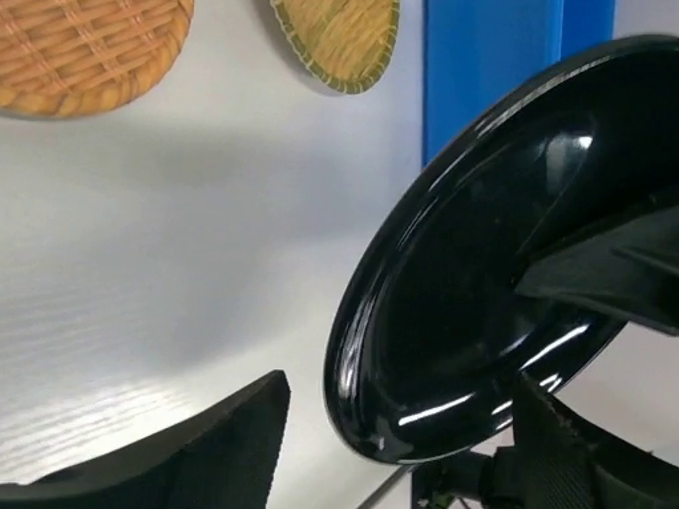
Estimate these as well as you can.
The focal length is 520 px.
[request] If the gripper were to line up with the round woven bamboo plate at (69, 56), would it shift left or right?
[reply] left
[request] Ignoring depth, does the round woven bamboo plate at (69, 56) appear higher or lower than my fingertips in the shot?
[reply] higher
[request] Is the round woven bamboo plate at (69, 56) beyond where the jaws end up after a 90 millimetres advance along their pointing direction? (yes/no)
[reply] yes
